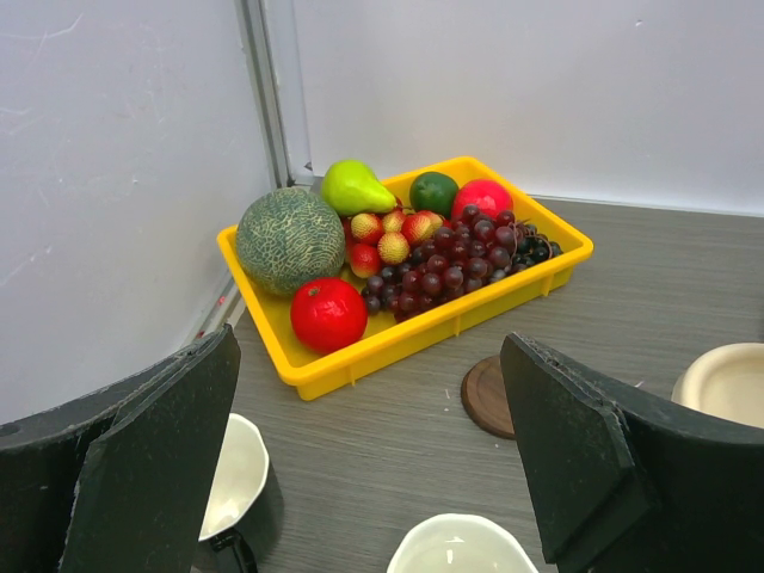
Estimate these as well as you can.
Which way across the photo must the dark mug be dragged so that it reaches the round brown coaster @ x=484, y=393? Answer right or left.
right
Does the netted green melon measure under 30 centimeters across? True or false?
true
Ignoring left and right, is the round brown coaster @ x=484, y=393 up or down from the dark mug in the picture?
up
